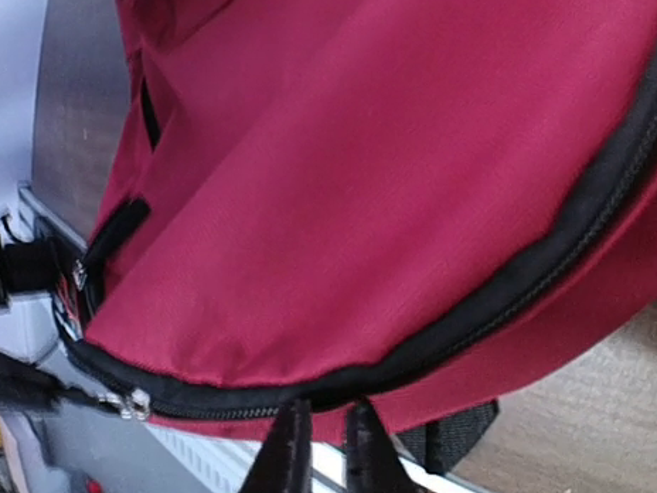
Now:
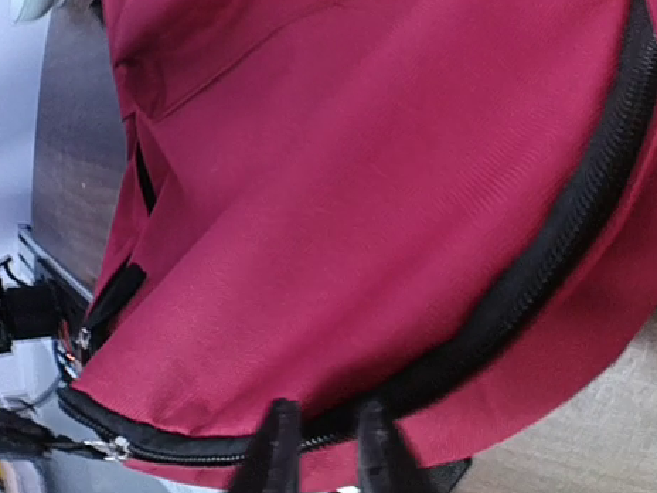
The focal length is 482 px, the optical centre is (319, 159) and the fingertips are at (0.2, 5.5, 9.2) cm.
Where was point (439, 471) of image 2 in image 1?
[465, 419]
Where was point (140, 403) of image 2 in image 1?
[162, 349]
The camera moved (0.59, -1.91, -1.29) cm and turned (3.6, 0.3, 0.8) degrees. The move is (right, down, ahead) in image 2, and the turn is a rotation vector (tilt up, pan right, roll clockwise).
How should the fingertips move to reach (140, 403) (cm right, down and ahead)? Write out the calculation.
In image 1: (162, 349)
Lens distortion: too large to triangulate
Depth ≈ 12.5 cm
Right of the camera ≈ -5.4 cm
Down from the camera ≈ 7.3 cm
Offset = (right, down, depth) - fingertips = (-5.4, 7.3, 12.5) - (0.2, 5.5, 9.2) = (-5.6, 1.8, 3.3) cm
Between the fingers? no
